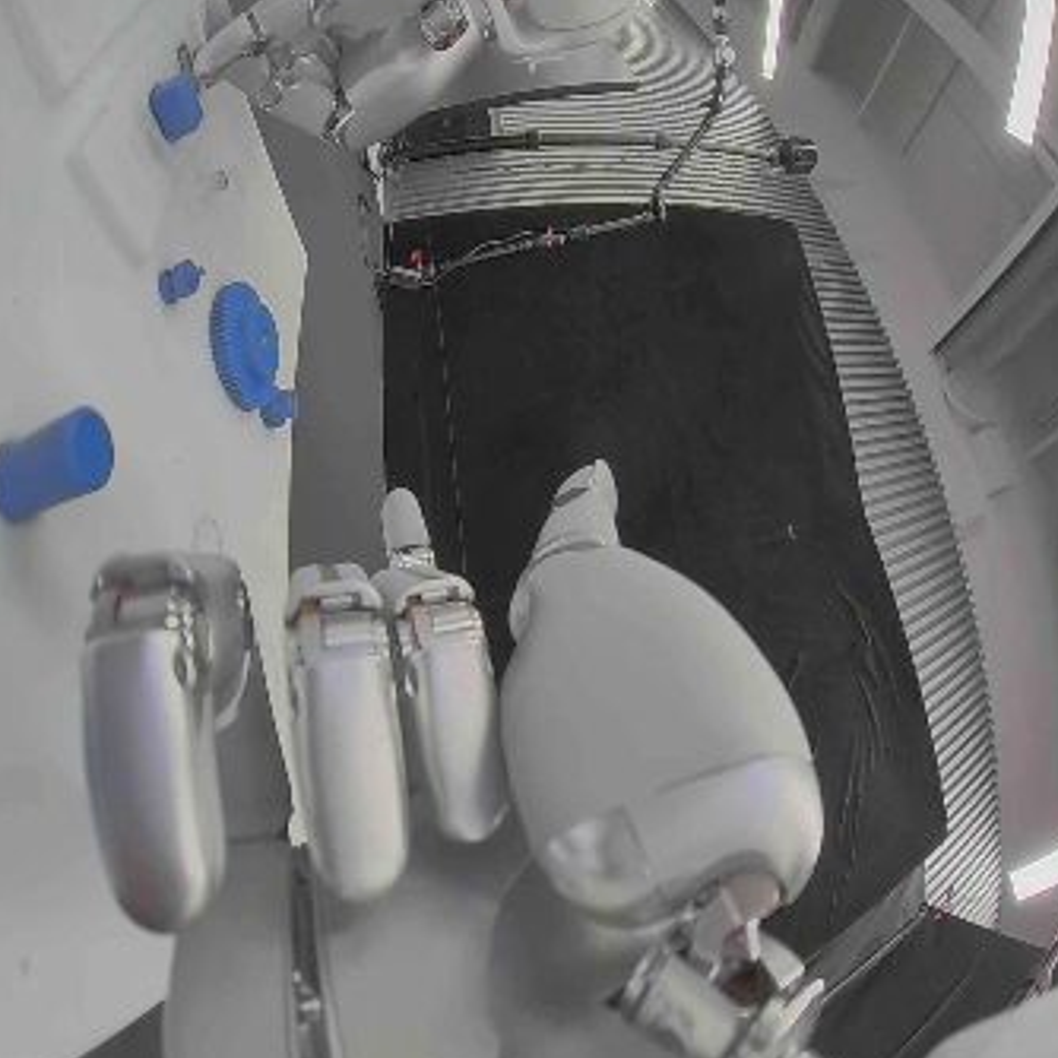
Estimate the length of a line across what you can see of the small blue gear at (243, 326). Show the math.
Physical size ≈ 6.0 cm
Edges: (243, 283), (243, 407)
Size in pixels = 407 − 283 = 124 px
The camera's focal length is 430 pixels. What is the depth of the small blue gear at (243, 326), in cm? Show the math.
Depth = focal length × physical size / size in pixels = 430 × 6.0 / 124 = 20.8 cm
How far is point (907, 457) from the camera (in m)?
1.170
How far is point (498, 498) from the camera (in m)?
0.940
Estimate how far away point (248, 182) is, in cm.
21.9
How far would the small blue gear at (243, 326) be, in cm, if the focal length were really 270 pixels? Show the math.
Depth = focal length × physical size / size in pixels = 270 × 6.0 / 124 = 13.1 cm
